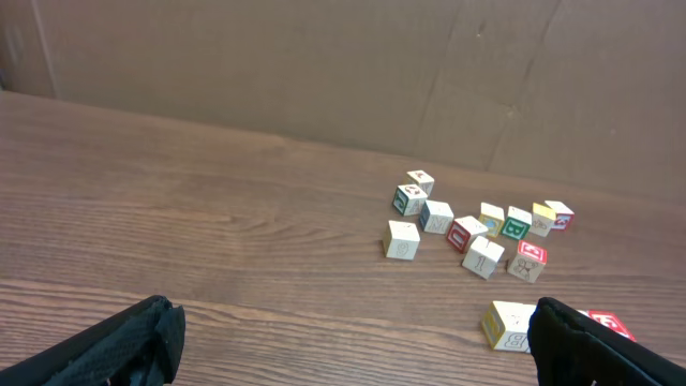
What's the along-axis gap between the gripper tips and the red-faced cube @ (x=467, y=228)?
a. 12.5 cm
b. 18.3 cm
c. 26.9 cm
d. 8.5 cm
c
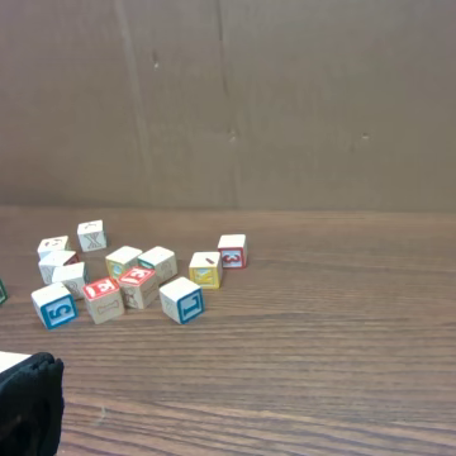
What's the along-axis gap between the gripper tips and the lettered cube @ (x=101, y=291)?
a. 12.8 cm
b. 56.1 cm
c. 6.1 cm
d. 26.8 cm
d
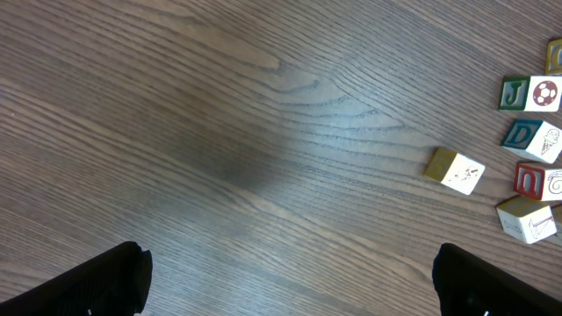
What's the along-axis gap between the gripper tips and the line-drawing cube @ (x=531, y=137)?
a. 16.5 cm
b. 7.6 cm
a
